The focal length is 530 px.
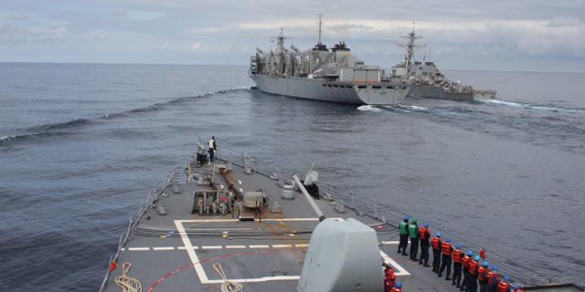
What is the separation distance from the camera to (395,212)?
32188mm

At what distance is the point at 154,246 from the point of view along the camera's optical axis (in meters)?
16.8

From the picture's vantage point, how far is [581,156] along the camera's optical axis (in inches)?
2002

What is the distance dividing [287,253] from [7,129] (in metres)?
51.7

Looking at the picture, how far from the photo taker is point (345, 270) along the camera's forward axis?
11.7 metres

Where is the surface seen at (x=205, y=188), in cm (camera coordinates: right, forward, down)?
(-396, 2412, 193)

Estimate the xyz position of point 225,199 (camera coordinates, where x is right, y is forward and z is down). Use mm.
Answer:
(-2559, 20234, 2037)

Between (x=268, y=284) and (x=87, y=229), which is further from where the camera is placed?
(x=87, y=229)

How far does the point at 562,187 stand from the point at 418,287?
1202 inches

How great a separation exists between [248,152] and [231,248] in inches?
1301

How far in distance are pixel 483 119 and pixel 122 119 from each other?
51.7 meters

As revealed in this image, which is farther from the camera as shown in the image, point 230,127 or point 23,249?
point 230,127

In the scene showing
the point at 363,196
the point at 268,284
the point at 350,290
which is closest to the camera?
the point at 350,290

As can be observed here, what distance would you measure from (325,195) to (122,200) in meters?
15.2

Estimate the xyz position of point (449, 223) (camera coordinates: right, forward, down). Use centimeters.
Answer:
(911, 3086, 449)

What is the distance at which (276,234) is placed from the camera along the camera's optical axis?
1802 cm

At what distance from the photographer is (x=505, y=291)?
12797 millimetres

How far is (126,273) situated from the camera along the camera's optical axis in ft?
47.8

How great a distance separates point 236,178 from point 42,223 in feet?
35.8

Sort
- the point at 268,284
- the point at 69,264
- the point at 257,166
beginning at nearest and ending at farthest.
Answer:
the point at 268,284
the point at 69,264
the point at 257,166

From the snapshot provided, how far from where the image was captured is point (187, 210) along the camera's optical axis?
67.5 feet

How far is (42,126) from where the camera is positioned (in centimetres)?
5959

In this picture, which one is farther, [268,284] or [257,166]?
[257,166]
